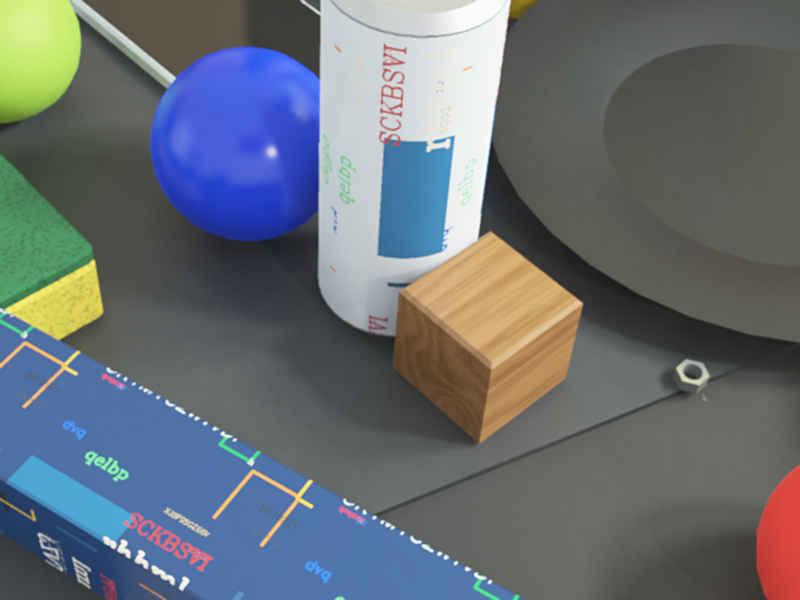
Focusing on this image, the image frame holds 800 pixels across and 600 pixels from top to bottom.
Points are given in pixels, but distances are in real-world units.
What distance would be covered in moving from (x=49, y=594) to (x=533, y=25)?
29.8cm

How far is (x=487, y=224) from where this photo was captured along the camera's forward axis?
0.50 m

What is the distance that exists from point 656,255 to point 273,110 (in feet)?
0.47

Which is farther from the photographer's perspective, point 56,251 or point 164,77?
point 164,77

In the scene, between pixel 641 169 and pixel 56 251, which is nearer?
pixel 56 251

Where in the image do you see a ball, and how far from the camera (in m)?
(240, 144), 0.436 m

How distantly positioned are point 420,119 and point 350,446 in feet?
0.36

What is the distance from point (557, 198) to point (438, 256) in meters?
0.08

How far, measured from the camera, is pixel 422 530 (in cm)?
41.3

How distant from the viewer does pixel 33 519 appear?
14.90 inches

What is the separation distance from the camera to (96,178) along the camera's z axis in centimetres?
50.2

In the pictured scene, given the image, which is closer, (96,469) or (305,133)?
(96,469)

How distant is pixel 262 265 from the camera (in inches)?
18.80

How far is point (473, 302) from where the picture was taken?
41.7cm

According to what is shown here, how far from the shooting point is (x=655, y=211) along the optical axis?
0.50 meters

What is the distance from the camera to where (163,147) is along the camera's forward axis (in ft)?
1.47

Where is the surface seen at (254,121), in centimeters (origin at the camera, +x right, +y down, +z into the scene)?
(-4.7, -5.8, 43.7)

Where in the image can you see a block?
[484, 335]

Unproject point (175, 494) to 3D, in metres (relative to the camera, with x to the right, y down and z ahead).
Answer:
(-0.062, 0.053, 0.371)
